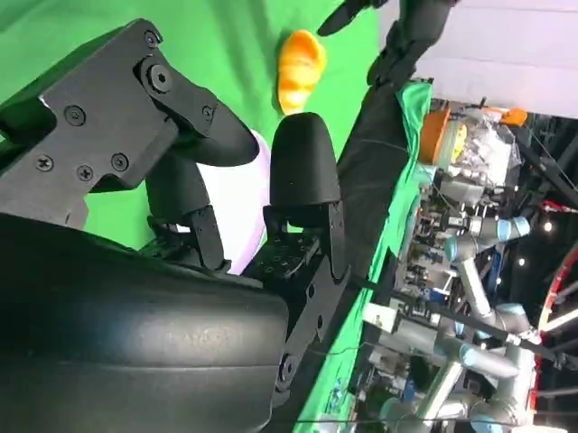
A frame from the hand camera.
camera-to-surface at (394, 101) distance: 33.4 inches.
